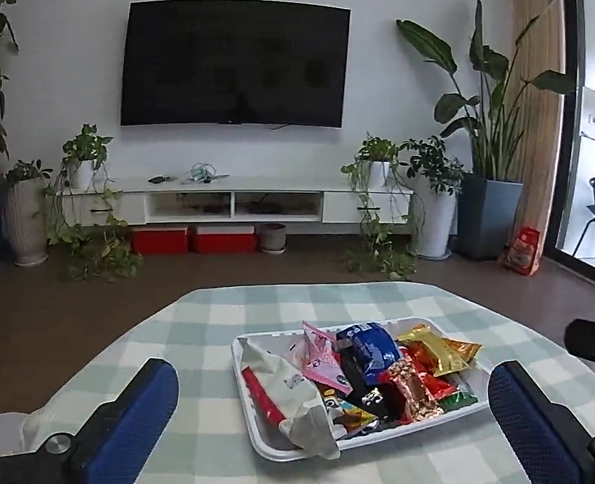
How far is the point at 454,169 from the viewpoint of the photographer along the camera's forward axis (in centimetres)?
229.1

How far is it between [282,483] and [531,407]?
0.30 metres

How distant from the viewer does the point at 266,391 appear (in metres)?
0.37

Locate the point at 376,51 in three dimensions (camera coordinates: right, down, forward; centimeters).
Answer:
(48.6, -124.3, 219.2)

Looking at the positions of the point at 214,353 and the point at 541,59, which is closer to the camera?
the point at 214,353

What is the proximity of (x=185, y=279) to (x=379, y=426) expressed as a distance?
1803 mm

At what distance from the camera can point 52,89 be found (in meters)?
1.89

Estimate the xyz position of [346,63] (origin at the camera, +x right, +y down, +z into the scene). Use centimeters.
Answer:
(27.4, -107.7, 207.7)

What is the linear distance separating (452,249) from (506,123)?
1.01 m

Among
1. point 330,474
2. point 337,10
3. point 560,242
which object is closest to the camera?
point 330,474

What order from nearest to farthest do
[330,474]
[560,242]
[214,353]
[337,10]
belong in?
[330,474] < [214,353] < [337,10] < [560,242]

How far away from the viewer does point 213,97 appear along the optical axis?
2.04 metres

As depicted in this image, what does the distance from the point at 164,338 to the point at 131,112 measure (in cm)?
191.9

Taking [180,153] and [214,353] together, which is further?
[180,153]

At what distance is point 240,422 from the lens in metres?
0.37

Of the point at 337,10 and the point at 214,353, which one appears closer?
the point at 214,353

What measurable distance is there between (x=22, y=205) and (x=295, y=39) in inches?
74.27

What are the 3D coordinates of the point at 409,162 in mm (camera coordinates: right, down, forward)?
(758, -551, 2465)

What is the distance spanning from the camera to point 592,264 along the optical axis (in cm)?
226.5

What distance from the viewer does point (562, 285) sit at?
207.6 centimetres

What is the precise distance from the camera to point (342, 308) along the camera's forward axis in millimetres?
640

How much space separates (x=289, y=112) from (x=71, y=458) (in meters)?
2.21

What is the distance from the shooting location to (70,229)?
1.94 m
